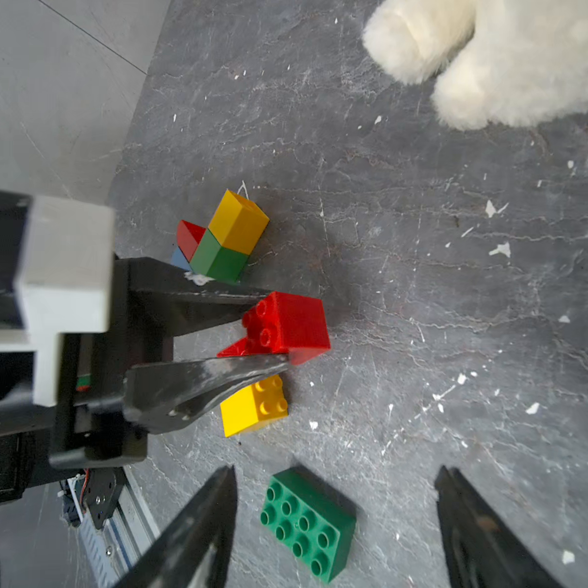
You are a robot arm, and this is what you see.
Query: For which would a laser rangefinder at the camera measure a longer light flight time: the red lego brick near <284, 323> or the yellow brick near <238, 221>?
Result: The yellow brick.
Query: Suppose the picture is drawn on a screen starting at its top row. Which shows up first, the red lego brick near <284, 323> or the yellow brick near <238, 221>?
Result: The yellow brick.
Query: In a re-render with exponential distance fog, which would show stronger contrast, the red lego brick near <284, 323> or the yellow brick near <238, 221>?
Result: The red lego brick.
